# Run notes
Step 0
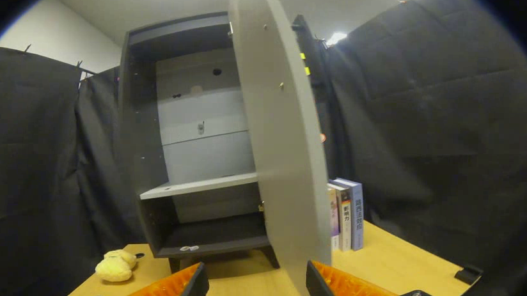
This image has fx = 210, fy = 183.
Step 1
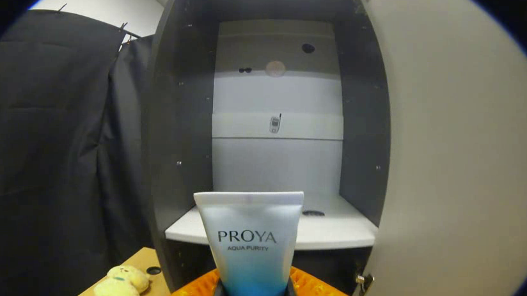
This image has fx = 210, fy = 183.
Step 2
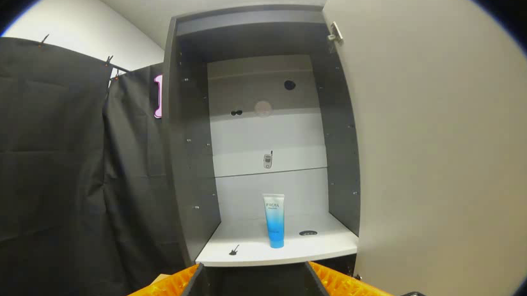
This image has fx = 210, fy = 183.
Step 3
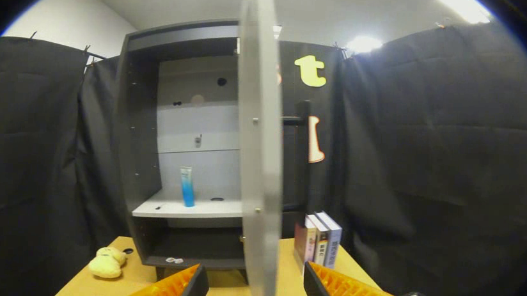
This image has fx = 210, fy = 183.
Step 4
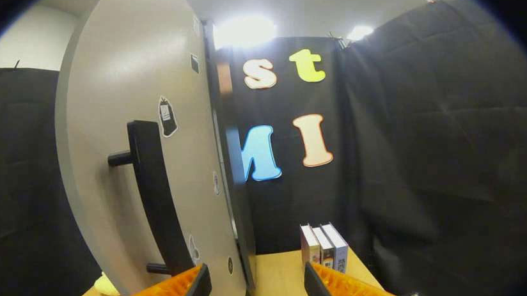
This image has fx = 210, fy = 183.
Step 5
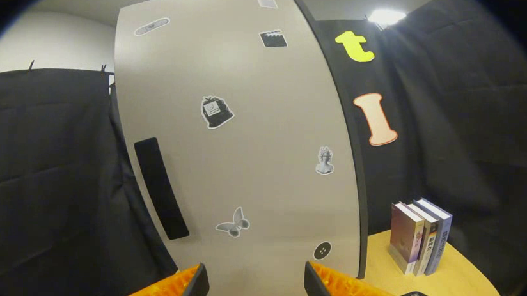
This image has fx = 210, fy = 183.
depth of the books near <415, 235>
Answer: 385 mm
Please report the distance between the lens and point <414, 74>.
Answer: 800 mm
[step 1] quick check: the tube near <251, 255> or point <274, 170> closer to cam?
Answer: The tube near <251, 255>
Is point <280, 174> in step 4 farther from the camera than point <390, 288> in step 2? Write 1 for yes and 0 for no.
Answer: 1
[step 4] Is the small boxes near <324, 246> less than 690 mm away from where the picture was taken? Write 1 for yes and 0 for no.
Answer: 1
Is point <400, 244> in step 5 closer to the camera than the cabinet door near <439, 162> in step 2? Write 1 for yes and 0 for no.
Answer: 0
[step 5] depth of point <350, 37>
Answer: 969 mm
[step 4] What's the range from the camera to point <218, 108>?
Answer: 415 mm
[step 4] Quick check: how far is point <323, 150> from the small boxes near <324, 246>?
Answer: 637 mm
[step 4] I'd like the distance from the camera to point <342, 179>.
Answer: 984 mm
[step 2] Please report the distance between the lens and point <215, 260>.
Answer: 326 mm
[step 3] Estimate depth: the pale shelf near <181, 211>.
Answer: 525 mm
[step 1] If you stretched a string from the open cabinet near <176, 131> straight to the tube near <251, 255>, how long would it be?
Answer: 310 mm
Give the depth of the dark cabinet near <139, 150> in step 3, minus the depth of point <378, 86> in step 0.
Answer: -345 mm
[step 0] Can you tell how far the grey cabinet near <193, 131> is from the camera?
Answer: 791 mm
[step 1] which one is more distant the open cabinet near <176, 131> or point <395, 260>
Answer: The open cabinet near <176, 131>
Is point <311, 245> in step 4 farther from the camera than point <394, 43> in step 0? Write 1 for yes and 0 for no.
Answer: 0
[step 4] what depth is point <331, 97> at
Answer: 1055 mm
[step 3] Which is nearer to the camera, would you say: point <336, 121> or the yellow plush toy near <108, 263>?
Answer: The yellow plush toy near <108, 263>
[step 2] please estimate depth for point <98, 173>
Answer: 801 mm
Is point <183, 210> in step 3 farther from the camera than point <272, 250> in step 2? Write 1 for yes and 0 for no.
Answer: 1
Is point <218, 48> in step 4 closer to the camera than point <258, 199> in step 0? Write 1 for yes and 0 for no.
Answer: 1
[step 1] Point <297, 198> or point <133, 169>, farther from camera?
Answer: Point <133, 169>
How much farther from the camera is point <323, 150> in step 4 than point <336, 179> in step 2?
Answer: 467 mm
